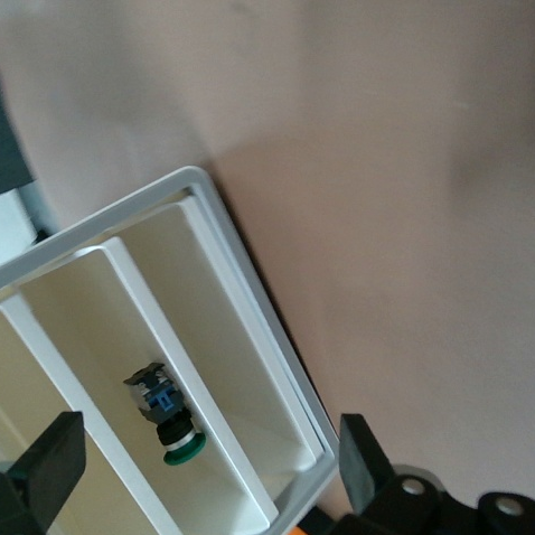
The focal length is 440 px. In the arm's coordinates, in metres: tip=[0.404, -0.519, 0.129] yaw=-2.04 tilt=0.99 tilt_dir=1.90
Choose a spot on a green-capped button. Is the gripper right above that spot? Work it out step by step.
Green-capped button: pixel (166, 416)
Going straight down, the gripper lands at: (403, 269)
Gap right in the image ≈ -0.106 m
Gap up in the image ≈ -0.156 m
Image right, in the arm's axes = (cos(yaw), sin(yaw)) = (cos(-2.04), sin(-2.04)) = (-0.452, -0.892)
Image up, in the arm's axes = (-sin(yaw), cos(yaw)) = (0.892, -0.452)
Move = gap right × image right + gap up × image up = -0.106 × (-0.452, -0.892) + (-0.156) × (0.892, -0.452) = (-0.091, 0.165) m
New position = tip + move = (0.404, -0.519) + (-0.091, 0.165) = (0.313, -0.354) m
Length of the move = √((-0.091)² + 0.165²) = 0.188 m
Lined up (within 0.02 m)? 0.188 ≥ 0.02, so no
